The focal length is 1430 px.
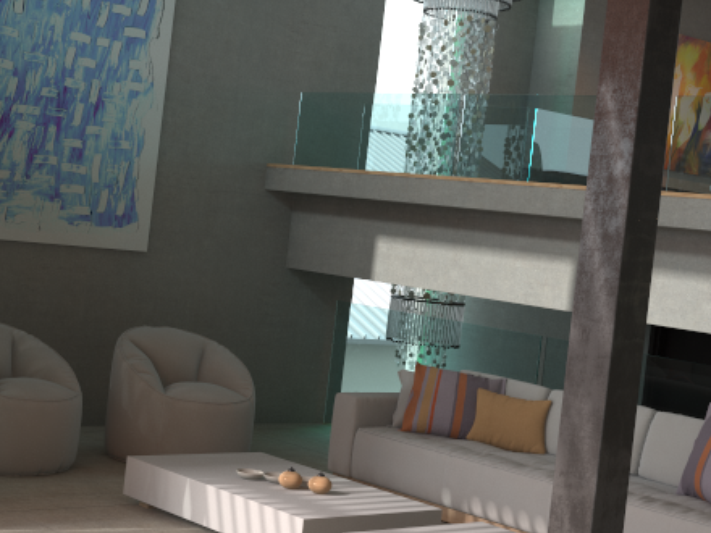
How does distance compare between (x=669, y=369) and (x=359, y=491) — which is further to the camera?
(x=669, y=369)

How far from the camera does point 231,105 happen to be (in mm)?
10417

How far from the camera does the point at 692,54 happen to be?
1325cm

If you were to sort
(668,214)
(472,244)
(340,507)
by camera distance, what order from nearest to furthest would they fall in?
1. (340,507)
2. (668,214)
3. (472,244)

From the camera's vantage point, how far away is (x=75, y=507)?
287 inches

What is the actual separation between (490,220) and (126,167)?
2.53 meters

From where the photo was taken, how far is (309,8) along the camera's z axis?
1082cm

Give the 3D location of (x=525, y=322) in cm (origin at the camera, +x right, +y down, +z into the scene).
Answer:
(134, 44, 1131)

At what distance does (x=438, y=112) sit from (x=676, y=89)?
13.9 ft

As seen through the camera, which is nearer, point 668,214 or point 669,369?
point 668,214

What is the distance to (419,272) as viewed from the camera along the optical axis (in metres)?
9.86

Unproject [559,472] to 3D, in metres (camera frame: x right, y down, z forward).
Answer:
(0.47, 0.47, 3.32)

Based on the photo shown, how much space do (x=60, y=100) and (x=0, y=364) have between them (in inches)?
79.6

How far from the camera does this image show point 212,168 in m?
10.4

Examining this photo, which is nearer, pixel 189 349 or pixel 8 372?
pixel 8 372

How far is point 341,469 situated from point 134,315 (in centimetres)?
227

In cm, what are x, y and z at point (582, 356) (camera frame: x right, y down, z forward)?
(52, 20, 329)

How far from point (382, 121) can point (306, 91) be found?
101 centimetres

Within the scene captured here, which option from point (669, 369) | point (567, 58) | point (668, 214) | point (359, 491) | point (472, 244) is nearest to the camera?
point (359, 491)

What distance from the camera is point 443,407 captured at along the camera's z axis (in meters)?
8.44

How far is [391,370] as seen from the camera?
1073 centimetres

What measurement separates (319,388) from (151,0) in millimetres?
3348

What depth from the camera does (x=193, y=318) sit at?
34.0 ft
